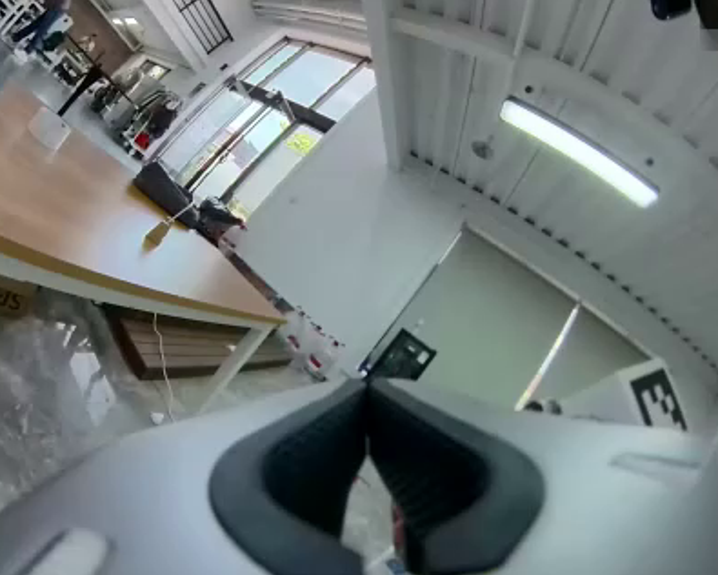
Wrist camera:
> I'd like the distance from the camera to pixel (x=359, y=266). Answer in m. Roughly is fine. Leave out the unit.
3.2
> Which one's further back, pixel (x=486, y=264) or pixel (x=464, y=4)?
pixel (x=486, y=264)
> Not the pixel distance, the real one: how far is pixel (x=359, y=266) from pixel (x=188, y=10)? Answer in m. Roughly is fine. Leave out the unit.
5.8
> what depth is pixel (x=188, y=10) at
Answer in m. Roughly is fine. Leave out the unit.
3.1
> Depth ordering question: pixel (x=329, y=221) in front of pixel (x=575, y=166) relative to the camera? True or false?
False
> Please give distance of pixel (x=464, y=4) from pixel (x=486, y=264). Answer in m. Roughly is fine. Leave out the unit.
2.6
> Measure the straight-line distance from pixel (x=329, y=221) to pixel (x=229, y=417). Answer in m. Roughly is fine. Leave out the unit.
3.3
